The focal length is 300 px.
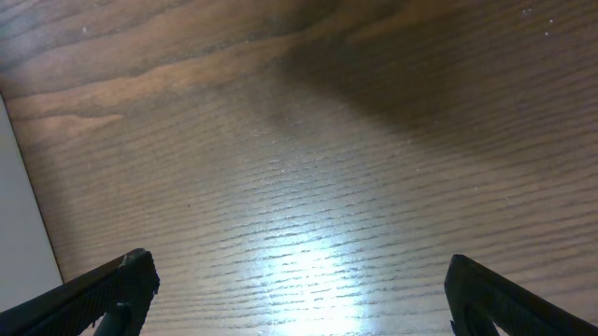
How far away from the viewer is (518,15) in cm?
13.6

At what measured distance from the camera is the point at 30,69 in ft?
0.623

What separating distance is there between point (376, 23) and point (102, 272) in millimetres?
149

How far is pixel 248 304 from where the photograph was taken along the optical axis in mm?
187

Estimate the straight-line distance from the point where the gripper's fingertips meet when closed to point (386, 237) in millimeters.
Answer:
85

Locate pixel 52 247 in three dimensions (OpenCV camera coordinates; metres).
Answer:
(-0.170, 0.057, 0.209)

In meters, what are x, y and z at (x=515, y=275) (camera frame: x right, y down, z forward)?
(0.113, 0.056, 0.154)

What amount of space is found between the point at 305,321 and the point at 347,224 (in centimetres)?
6.7

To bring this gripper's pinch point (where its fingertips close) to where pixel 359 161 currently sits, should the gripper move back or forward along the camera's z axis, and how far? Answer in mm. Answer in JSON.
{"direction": "forward", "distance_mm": 66}

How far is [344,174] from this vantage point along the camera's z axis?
0.163 metres

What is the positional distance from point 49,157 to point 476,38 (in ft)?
0.853

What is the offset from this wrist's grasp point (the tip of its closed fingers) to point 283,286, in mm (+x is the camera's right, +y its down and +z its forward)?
(-7, 36, 85)

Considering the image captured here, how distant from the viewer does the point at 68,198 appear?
20.1cm

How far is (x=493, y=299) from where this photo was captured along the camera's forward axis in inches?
2.83

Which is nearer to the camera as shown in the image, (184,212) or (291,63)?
(291,63)

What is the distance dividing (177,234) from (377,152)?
5.11 inches

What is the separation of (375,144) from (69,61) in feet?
0.621

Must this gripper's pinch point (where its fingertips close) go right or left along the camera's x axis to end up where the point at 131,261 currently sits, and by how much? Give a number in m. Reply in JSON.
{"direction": "left", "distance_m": 0.046}

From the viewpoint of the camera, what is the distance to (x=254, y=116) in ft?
0.549

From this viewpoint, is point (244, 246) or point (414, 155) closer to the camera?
point (414, 155)

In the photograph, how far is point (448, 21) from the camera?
0.141 meters

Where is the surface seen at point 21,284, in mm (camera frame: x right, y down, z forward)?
(-166, 71, 182)

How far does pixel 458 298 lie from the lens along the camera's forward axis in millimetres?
88

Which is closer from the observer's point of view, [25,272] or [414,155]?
[414,155]

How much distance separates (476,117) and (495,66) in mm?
24
